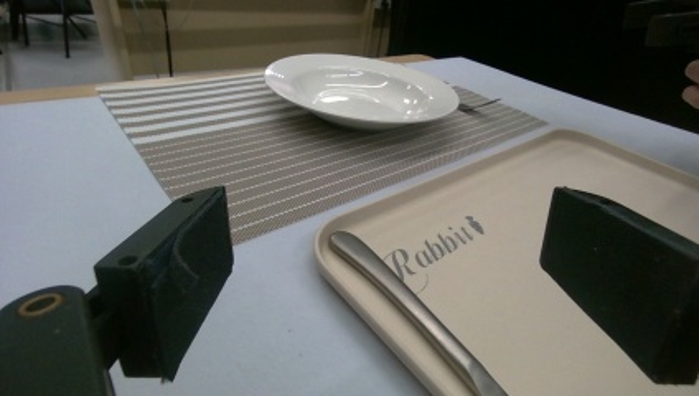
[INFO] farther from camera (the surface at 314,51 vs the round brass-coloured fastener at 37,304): The surface at 314,51.
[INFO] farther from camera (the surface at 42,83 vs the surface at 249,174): The surface at 42,83.
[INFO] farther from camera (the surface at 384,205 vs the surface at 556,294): The surface at 384,205.
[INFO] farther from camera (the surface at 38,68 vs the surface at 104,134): The surface at 38,68.
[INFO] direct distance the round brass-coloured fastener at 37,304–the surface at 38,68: 118.5 inches.
